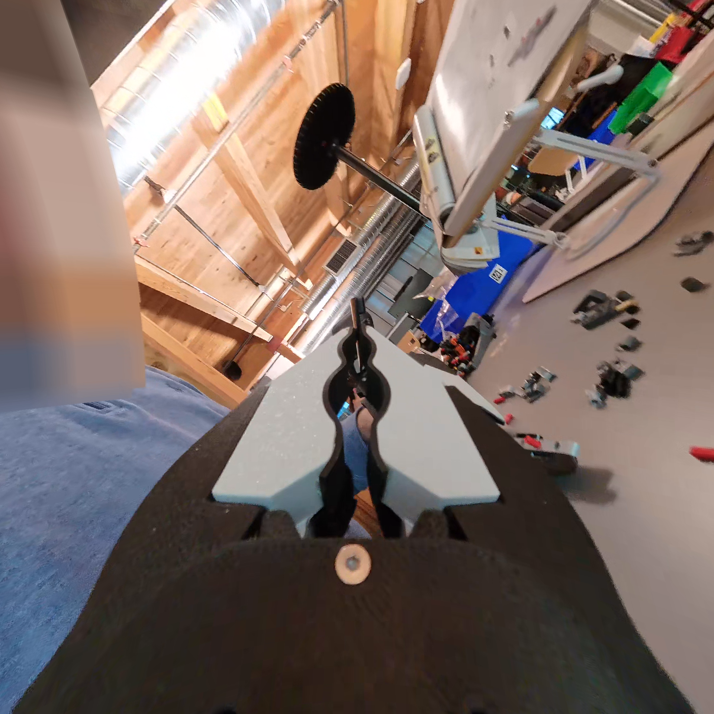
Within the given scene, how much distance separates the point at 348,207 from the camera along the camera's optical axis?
488.6 centimetres

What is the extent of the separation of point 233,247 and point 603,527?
13.825ft

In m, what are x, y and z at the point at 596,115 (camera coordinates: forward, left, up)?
(3.357, -2.686, 2.711)

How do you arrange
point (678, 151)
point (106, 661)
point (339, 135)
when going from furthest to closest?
point (339, 135) > point (678, 151) > point (106, 661)

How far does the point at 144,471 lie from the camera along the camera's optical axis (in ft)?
0.732

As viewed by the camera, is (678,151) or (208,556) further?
(678,151)

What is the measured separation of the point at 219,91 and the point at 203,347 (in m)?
3.165

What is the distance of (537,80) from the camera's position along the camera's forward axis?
28.1cm

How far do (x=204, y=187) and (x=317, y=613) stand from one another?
3.553 m

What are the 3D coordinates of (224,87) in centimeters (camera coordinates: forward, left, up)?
(240.8, 106.3, 216.3)

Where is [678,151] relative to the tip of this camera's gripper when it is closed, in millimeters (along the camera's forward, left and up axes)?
(190, -367, 220)

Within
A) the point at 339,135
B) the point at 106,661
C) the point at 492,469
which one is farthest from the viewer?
the point at 339,135

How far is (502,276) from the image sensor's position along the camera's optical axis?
2.344 ft

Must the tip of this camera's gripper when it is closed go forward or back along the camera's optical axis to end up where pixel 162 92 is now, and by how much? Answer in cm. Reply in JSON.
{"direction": "forward", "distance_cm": 122.2}

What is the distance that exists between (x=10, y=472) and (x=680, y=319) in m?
0.421

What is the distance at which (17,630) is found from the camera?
13.2cm

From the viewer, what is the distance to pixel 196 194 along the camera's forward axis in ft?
9.267

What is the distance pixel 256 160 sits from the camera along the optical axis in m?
3.191

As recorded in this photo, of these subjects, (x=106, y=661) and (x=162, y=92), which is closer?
(x=106, y=661)

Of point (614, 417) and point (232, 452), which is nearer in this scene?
point (232, 452)

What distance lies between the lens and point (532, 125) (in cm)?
30.5

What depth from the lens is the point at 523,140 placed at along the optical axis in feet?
1.056

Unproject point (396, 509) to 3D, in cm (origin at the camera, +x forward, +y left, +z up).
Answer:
(7.4, -1.0, -3.8)

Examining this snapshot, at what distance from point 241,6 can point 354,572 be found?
2224mm

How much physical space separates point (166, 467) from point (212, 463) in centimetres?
21.2

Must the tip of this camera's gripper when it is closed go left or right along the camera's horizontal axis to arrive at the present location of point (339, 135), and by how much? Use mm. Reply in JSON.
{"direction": "left", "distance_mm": 77}

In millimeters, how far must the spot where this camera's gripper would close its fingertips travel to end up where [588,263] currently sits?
362
